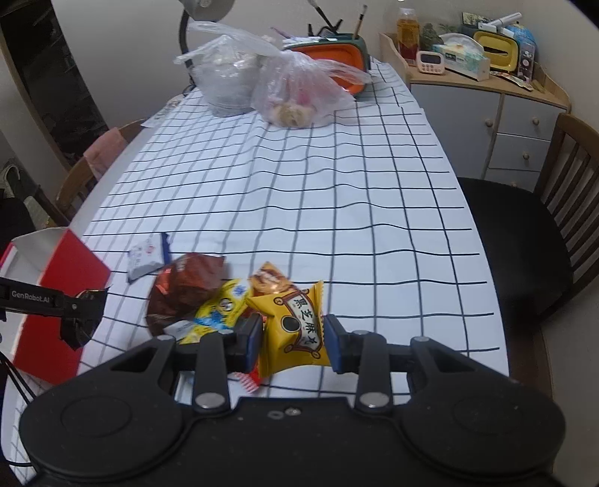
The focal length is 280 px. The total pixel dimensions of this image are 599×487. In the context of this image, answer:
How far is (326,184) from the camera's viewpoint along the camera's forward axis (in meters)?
0.388

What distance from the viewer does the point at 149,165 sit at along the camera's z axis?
55.0cm

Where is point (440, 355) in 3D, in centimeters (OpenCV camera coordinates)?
(4.7, 3.2, 7.7)

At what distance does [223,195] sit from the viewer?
42.1 cm

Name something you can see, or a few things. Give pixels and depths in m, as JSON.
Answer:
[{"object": "orange container", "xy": [337, 53], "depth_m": 0.455}, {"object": "cluttered side cabinet", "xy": [487, 105], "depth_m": 0.546}]

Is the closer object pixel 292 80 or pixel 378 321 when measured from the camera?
pixel 378 321

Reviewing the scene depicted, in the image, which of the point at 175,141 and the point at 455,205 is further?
the point at 175,141

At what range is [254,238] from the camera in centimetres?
35.0

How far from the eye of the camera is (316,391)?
0.229 metres

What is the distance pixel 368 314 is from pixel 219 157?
0.398m

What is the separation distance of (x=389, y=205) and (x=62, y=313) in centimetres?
36.8

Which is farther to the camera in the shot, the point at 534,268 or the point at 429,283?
the point at 534,268

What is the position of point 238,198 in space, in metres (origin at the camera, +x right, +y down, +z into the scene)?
(-0.085, -0.084, 0.408)

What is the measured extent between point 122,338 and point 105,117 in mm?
1246

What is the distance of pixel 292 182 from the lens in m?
0.406

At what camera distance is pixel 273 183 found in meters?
0.408

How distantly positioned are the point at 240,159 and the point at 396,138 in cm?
27.9

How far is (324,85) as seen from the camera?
42.9 cm
